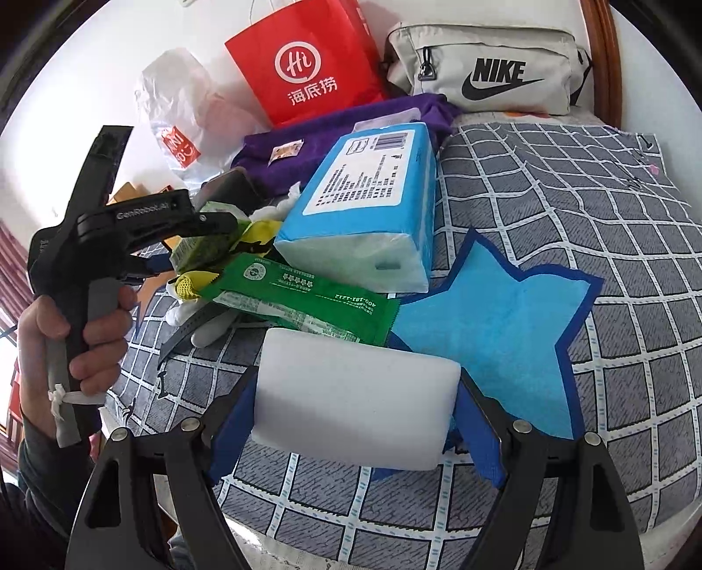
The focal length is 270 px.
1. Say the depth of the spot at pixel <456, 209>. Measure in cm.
20.2 cm
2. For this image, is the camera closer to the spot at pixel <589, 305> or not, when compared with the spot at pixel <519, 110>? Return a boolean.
True
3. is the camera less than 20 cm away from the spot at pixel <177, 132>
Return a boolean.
False
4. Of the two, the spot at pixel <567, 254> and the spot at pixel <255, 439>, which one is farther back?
The spot at pixel <567, 254>
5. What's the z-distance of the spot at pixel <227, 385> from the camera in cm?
17.7 cm
